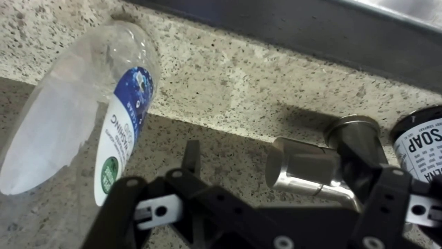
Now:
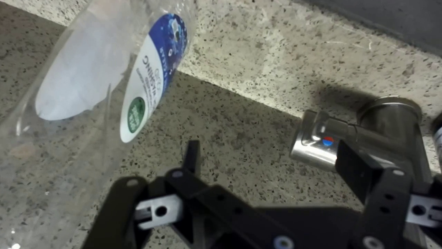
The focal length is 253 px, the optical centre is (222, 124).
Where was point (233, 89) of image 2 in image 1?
[205, 124]
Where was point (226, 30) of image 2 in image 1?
[190, 72]
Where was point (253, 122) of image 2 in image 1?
[229, 155]
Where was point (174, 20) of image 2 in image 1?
[138, 72]
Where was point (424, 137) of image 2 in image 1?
[386, 147]
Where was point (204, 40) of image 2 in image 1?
[170, 82]
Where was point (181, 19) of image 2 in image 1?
[145, 69]
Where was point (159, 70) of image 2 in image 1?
[129, 124]
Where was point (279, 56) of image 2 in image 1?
[244, 90]
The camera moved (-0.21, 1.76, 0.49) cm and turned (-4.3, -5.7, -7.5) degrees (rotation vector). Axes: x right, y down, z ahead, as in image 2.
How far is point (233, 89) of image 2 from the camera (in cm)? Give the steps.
Match in image 1: (205, 124)
Lens distortion: small
With the camera's turn undone = (205, 124) rotated by (4.3, 5.7, 7.5) degrees = (232, 104)
Parallax in y = 104 − 89 = 15 px
Pixels from centre = 104 − 124 = -20 px
Depth = (focal length × move down − pixels from centre × move ahead) / parallax = (253 × 1.76 − (-20) × 0.49) / 15 = (445.28 − (-9.8)) / 15 = 455.08 / 15 = 30.3 cm
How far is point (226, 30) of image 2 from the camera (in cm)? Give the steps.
Match in image 1: (190, 72)
Lens distortion: small
With the camera's turn undone = (190, 72) rotated by (4.3, 5.7, 7.5) degrees = (223, 50)
Parallax in y = 50 − 30 = 20 px
Pixels from centre = 50 − 124 = -74 px
Depth = (focal length × move down − pixels from centre × move ahead) / parallax = (253 × 1.76 − (-74) × 0.49) / 20 = (445.28 − (-36.26)) / 20 = 481.54 / 20 = 24.1 cm
